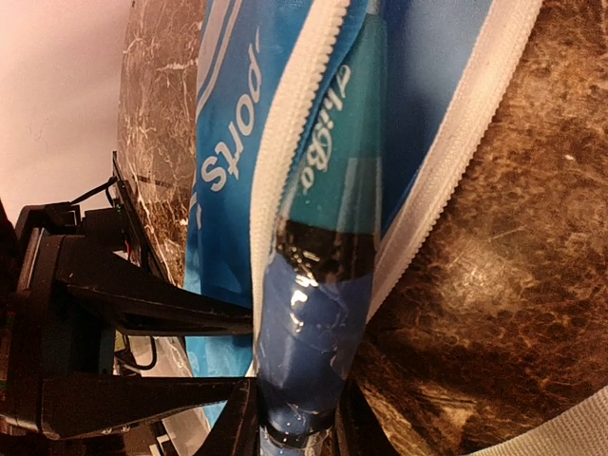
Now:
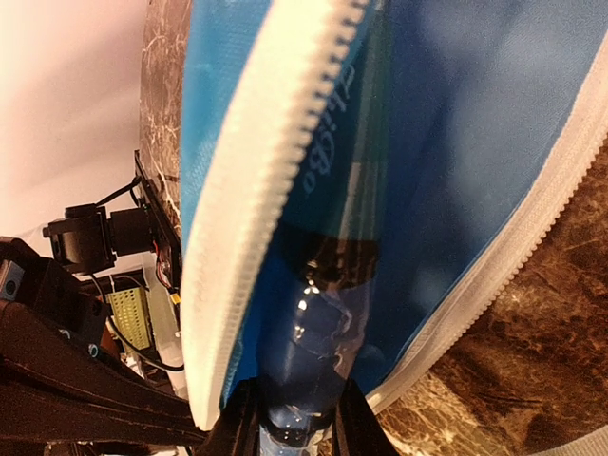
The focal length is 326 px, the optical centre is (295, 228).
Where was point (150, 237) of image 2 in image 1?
[122, 237]
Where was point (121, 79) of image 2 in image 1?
[101, 80]
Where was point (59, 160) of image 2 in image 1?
[38, 158]
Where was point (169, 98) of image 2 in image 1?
[143, 99]
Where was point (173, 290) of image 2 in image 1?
hidden
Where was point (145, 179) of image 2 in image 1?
[121, 179]
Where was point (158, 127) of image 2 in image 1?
[133, 128]
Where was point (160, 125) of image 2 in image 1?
[134, 127]
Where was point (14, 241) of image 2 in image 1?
moved
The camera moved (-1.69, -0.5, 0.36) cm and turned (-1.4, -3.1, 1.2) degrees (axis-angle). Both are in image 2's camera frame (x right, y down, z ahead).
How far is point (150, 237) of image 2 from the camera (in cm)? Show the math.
Same point in image 1: (122, 237)
Lens distortion: too large to triangulate
Depth by eye ≈ 40.7 cm
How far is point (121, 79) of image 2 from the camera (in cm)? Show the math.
Same point in image 1: (101, 80)
Lens distortion: too large to triangulate
Depth by eye ≈ 45.8 cm
